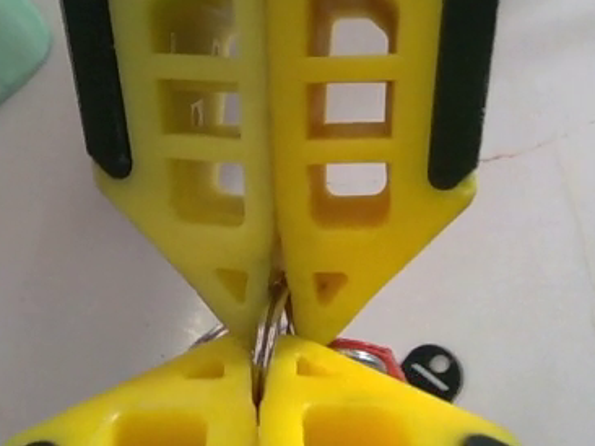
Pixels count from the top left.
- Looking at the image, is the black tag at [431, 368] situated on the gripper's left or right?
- I'd say right.
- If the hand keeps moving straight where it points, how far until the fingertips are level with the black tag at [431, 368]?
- The black tag at [431, 368] is 0.107 m ahead.
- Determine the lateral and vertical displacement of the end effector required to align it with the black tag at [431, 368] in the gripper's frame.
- It's 0.065 m right and 0.110 m down.
